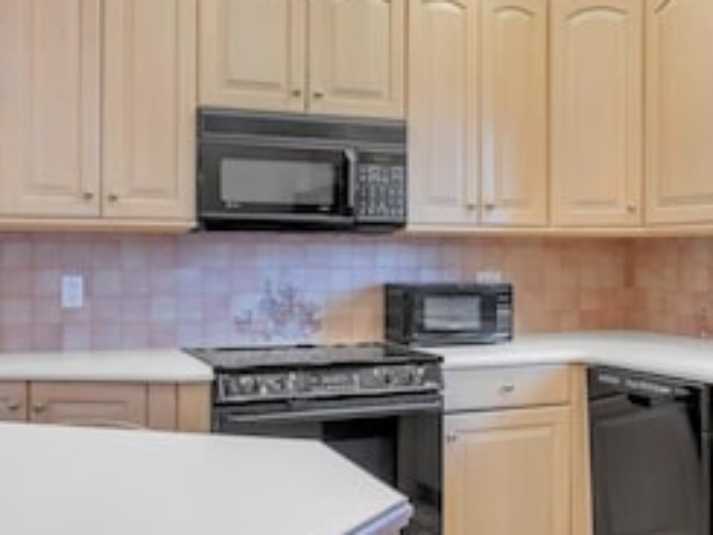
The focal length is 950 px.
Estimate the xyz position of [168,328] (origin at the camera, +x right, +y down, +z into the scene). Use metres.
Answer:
(-0.68, 0.22, 3.52)

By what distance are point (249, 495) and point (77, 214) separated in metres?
1.92

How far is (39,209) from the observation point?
3.07 m

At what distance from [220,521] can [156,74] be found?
2194mm

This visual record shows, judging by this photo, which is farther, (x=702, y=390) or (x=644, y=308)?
(x=644, y=308)

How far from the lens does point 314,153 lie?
10.8ft

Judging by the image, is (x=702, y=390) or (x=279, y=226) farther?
(x=279, y=226)

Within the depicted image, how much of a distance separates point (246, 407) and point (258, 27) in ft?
4.24

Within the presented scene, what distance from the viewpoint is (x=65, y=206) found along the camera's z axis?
3.09 metres

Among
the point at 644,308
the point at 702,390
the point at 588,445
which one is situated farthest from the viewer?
the point at 644,308

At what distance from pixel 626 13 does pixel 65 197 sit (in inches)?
83.4

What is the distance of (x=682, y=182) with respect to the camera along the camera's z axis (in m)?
3.31

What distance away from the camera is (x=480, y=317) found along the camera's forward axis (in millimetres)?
3587

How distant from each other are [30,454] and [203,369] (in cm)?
124

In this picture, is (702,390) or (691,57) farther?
(691,57)

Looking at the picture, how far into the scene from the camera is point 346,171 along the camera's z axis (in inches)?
131

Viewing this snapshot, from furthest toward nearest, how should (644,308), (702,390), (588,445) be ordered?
(644,308), (588,445), (702,390)

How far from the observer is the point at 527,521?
129 inches

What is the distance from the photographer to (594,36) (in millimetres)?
3584

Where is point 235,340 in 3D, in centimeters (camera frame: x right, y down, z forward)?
(-44, 27, 358)

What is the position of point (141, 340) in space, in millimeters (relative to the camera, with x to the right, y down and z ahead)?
(-764, 265, 3496)

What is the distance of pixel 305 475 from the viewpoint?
5.06 feet

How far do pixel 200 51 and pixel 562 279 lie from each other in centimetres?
178
